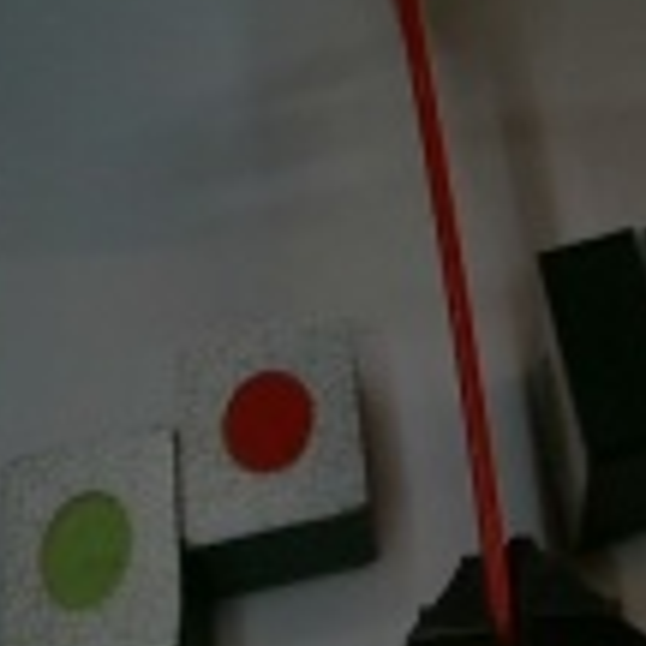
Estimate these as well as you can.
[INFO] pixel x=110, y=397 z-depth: 0.235 m
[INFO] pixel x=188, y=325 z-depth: 0.239 m
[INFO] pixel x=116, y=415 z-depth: 0.232 m
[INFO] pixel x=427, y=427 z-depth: 0.210 m
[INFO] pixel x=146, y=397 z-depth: 0.232 m
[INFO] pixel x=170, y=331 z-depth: 0.239 m
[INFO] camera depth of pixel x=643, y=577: 0.186 m
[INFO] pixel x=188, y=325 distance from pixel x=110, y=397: 0.023 m
